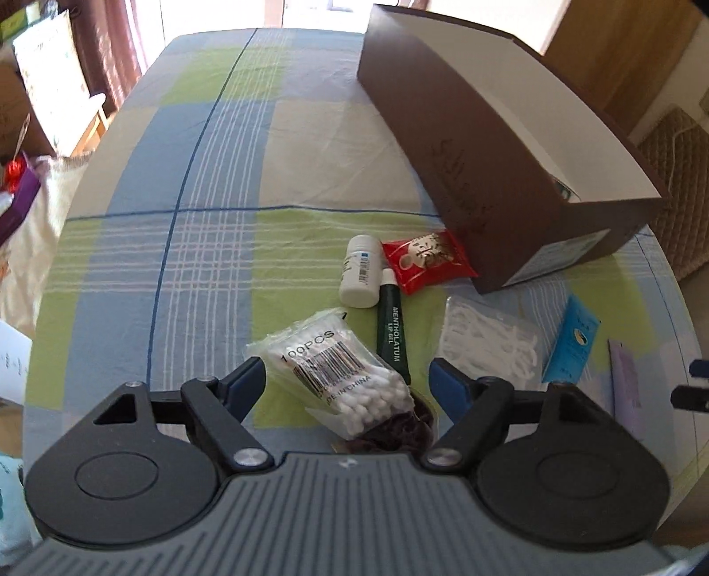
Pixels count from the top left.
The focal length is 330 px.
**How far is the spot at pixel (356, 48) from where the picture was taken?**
I'd say 0.452 metres.

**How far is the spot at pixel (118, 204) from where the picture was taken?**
I'd say 0.245 metres.

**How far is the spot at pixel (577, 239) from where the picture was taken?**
I'd say 0.207 metres.

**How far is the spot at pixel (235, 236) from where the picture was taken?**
I'd say 0.248 metres.

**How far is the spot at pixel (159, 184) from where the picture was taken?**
I'd say 0.261 metres.

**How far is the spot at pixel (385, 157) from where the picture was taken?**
I'd say 0.318 metres.

